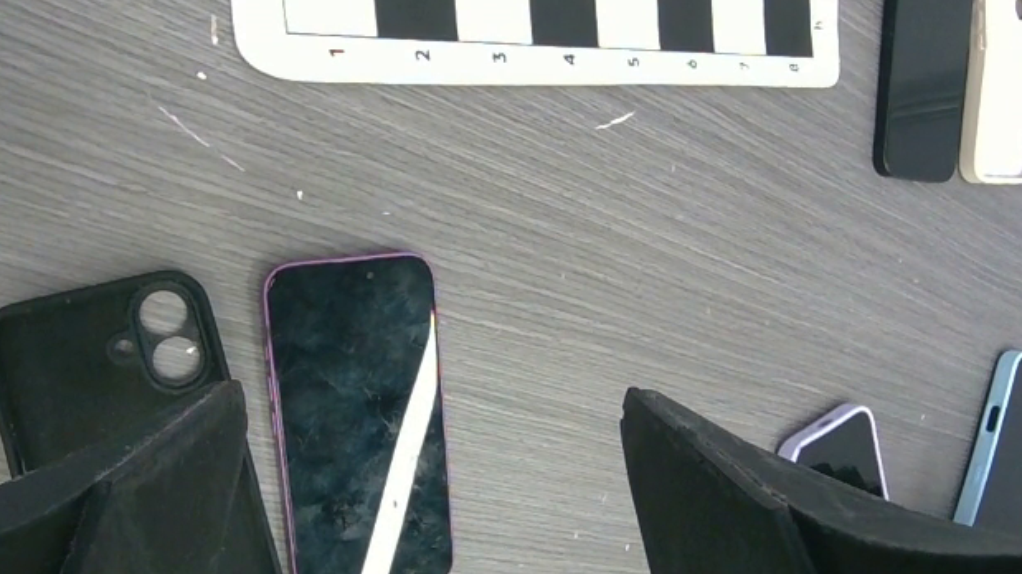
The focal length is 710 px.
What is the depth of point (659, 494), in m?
0.12
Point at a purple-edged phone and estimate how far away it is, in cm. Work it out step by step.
Position in the image: (349, 305)
Edge pixels: (279, 441), (442, 428)
Size in the image = √((442 - 279)² + (441 - 428)²) = 164 px
Real size ≈ 6.9 cm
Depth = focal length · real size / size in the image = 710 · 6.9 / 164 = 29.9 cm
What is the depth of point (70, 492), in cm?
8.7
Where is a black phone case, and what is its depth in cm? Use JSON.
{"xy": [71, 396], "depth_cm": 24.7}
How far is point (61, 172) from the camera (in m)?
0.25
